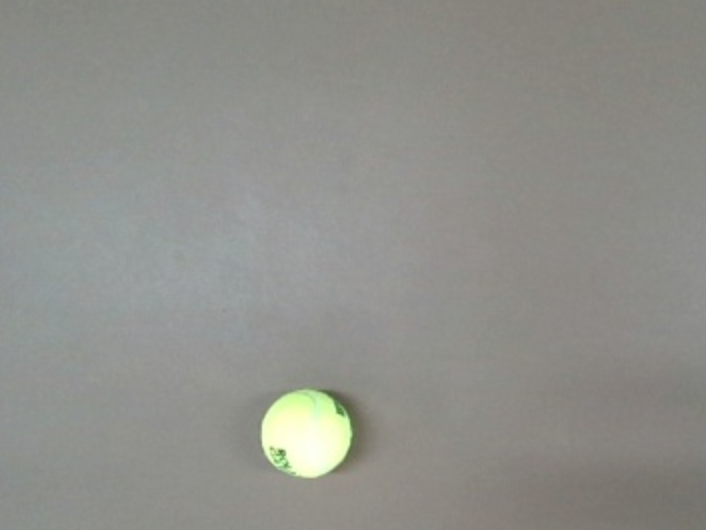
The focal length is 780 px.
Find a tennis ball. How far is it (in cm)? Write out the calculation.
Location: (305, 425)
Endpoints: (263, 434), (351, 434)
Size in the image = 351 − 263 = 88 px
Actual size ≈ 6.6 cm
Distance from the camera = focal length × actual size ÷ size in the image = 780 × 6.6 ÷ 88 = 58.5 cm
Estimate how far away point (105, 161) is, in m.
0.615
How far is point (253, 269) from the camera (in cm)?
62.3
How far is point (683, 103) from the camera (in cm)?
61.1
